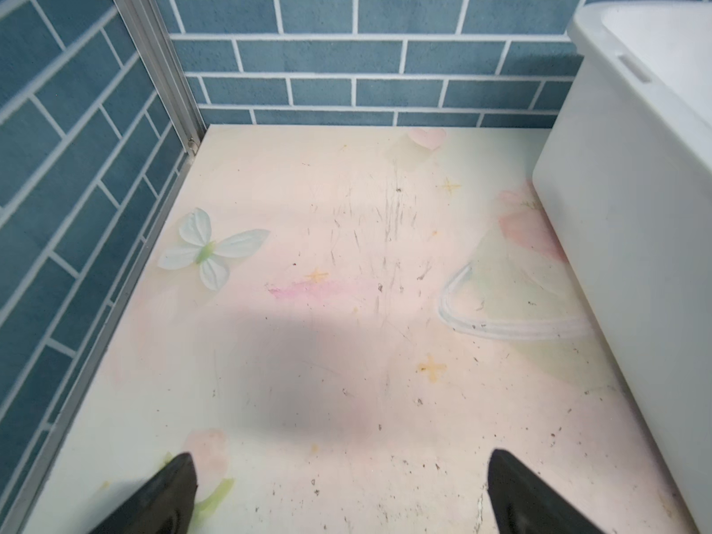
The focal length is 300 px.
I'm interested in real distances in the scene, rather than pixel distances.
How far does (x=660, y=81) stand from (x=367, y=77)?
1.016 feet

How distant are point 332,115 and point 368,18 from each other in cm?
12.0

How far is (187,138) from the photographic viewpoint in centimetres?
46.8

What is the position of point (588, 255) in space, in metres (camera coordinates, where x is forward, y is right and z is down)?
(0.276, 0.202, -0.008)

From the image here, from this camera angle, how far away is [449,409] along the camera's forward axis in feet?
0.763

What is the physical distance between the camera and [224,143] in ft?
1.397

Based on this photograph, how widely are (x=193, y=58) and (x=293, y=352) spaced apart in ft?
1.334

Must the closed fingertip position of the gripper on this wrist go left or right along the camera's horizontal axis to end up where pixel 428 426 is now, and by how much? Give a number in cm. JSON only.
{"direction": "right", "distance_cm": 6.1}

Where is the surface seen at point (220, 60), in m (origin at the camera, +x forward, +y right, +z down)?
(0.418, -0.185, -0.259)

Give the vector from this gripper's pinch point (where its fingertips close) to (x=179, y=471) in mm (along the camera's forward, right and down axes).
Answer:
(-12, -43, -5)

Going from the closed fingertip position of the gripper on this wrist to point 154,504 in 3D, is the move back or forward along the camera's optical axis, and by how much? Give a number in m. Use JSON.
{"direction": "back", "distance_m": 0.024}

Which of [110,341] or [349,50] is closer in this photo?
[110,341]

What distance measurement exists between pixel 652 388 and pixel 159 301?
1.351ft

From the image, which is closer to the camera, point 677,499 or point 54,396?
point 677,499

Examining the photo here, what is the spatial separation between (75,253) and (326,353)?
27.8cm

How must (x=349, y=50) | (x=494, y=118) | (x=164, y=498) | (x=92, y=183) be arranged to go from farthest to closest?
(x=494, y=118), (x=349, y=50), (x=92, y=183), (x=164, y=498)

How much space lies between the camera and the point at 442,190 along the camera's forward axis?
1.230ft

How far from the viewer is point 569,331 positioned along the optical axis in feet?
0.890

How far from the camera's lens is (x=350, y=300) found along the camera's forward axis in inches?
11.32

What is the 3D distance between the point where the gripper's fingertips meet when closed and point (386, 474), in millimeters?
146

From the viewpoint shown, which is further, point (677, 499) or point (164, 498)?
point (677, 499)

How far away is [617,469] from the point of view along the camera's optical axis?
21.2 centimetres

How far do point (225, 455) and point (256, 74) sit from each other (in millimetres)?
442

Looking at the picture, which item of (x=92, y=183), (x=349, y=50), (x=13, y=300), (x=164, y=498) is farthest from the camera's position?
(x=349, y=50)

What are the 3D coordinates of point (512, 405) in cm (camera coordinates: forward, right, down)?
(23.5, 12.3, 10.3)

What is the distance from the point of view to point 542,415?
231 millimetres

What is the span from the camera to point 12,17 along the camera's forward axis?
24.9 cm
